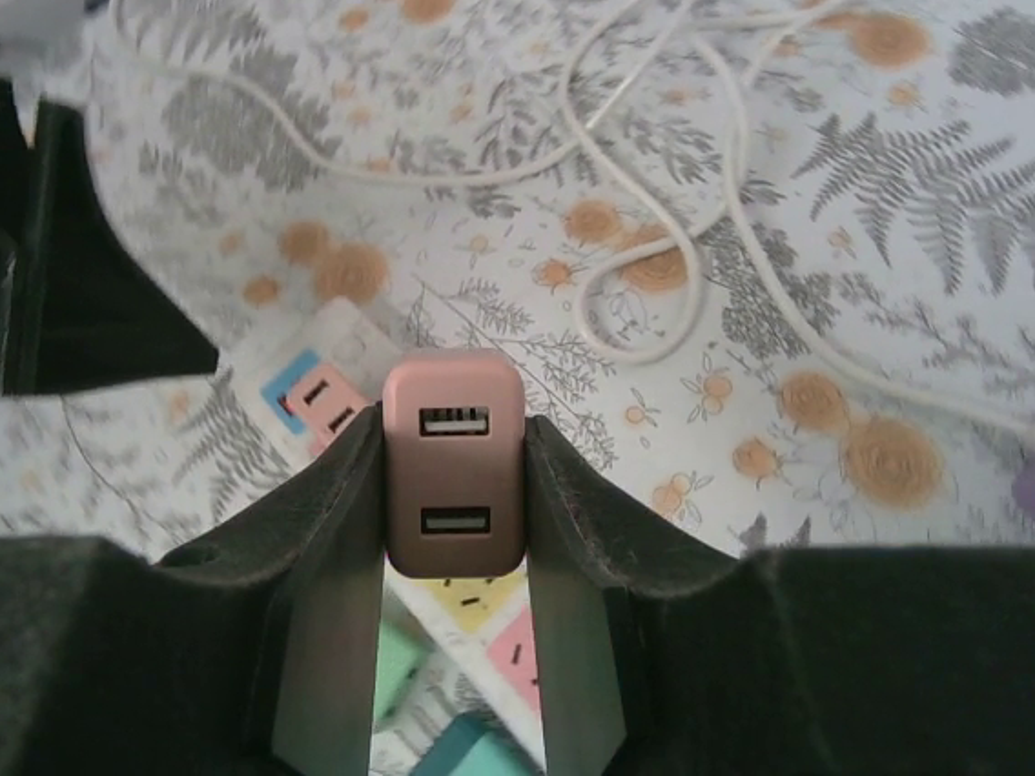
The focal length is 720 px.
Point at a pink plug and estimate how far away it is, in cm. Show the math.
Position in the image: (450, 467)
Endpoints: (452, 350), (455, 576)
Apparent span = √((455 − 452)² + (576 − 350)²) = 226 px
True span ≈ 4.1 cm
Distance from the camera = focal length × true span ÷ apparent span = 720 × 4.1 ÷ 226 = 13.1 cm
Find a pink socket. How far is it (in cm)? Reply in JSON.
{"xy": [319, 408], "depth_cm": 30.3}
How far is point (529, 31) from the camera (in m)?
0.473
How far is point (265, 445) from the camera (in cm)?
38.6
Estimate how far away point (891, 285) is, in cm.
35.1
